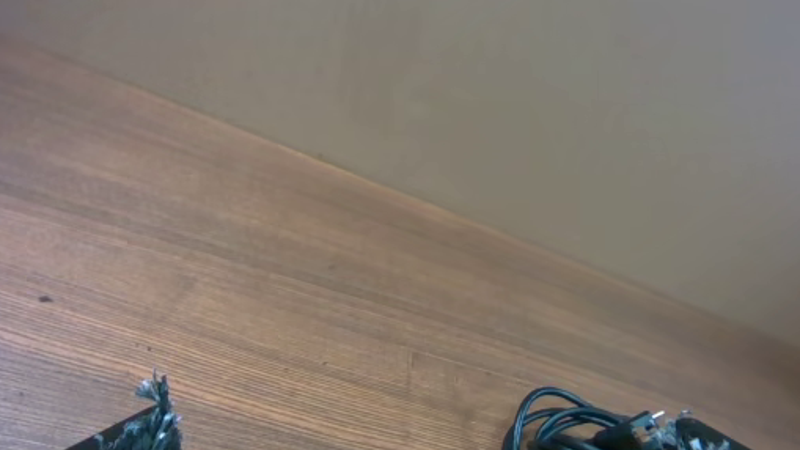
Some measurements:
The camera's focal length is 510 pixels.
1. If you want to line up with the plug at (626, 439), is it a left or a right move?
Right.
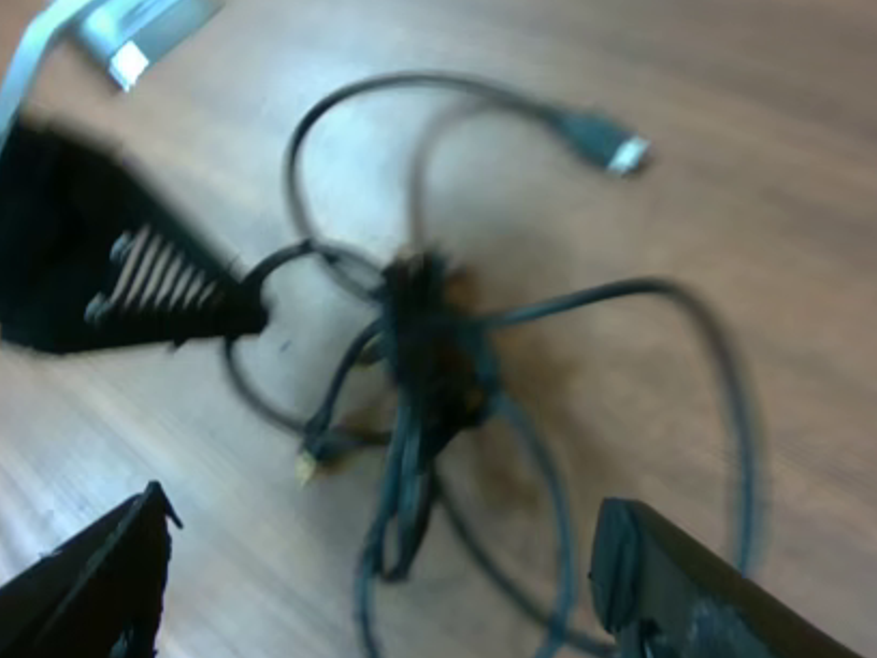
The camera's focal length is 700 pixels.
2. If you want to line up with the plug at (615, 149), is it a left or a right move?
Right.
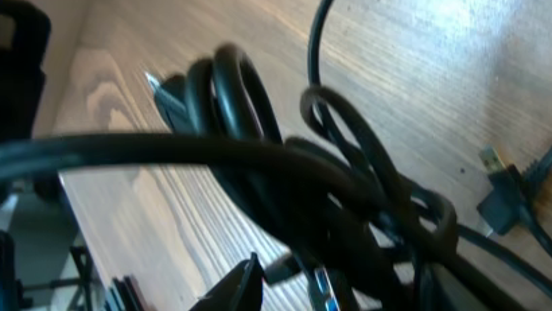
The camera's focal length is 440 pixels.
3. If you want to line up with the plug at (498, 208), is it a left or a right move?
Right.
